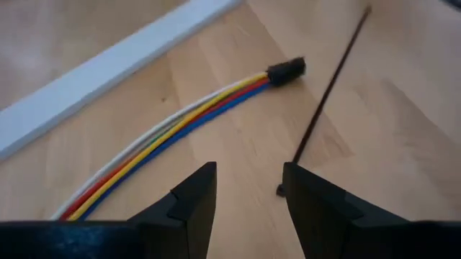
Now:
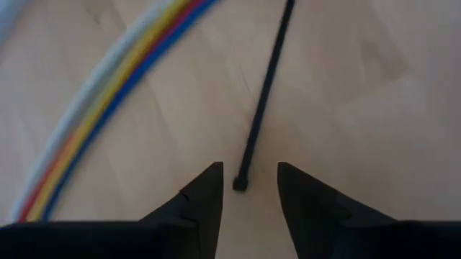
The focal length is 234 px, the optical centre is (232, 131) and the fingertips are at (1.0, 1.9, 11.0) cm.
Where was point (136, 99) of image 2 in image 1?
[174, 153]
